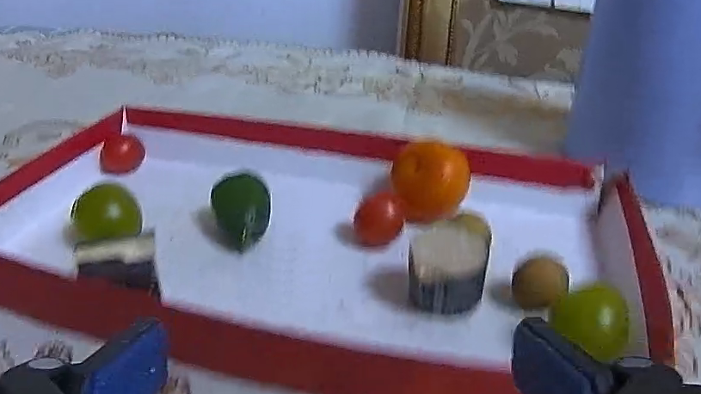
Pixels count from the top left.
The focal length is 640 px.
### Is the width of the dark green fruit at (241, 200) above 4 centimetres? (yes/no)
No

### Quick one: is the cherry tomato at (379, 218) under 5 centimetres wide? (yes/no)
Yes

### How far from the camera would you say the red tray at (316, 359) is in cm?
Around 22 centimetres.

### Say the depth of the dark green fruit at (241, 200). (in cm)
I'd say 31 centimetres.

